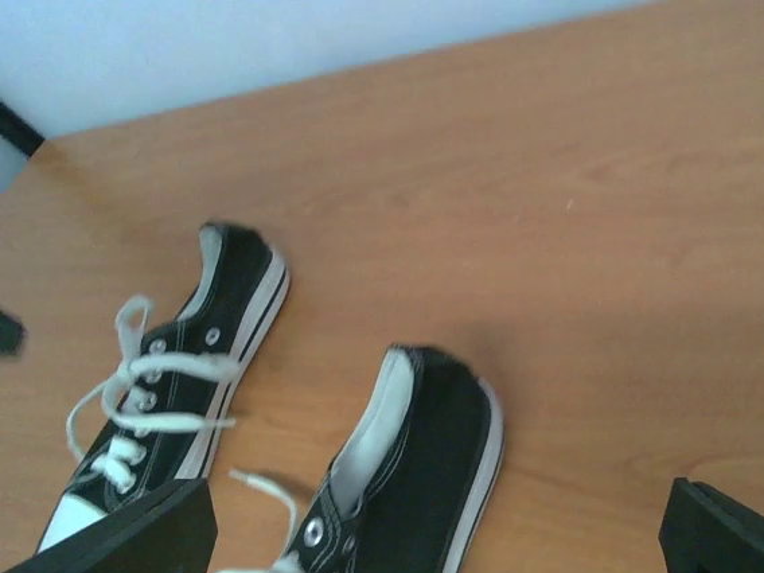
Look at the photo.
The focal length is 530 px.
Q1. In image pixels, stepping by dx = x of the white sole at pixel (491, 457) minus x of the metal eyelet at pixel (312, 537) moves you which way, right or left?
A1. right

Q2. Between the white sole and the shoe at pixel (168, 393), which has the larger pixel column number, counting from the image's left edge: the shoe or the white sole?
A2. the white sole

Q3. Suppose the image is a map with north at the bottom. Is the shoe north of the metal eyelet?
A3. no

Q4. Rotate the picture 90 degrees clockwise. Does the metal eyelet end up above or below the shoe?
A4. below

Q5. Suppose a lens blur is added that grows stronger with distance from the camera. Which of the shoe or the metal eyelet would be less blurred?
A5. the metal eyelet

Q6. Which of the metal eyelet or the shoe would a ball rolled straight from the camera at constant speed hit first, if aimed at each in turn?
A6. the metal eyelet

